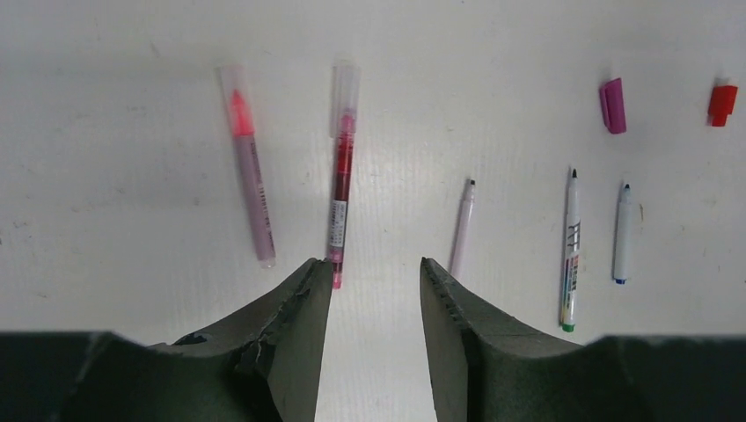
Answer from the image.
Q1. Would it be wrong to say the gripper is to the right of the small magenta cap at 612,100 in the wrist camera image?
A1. Yes

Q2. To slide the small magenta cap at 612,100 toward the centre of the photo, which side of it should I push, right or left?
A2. Right

